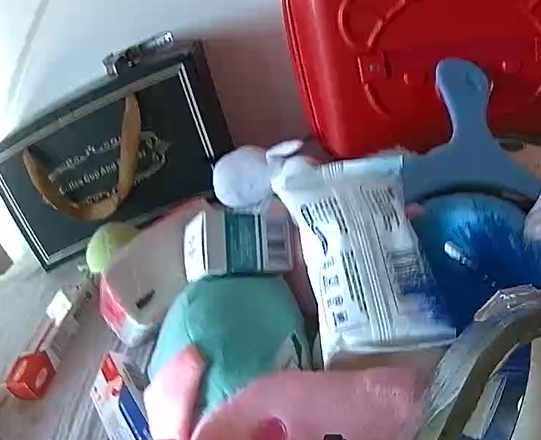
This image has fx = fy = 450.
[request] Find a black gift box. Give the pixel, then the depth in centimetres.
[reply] (111, 162), 49 cm
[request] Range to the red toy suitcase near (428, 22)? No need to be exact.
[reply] 38 cm, roughly.
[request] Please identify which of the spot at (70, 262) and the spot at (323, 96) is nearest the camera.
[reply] That's the spot at (323, 96).
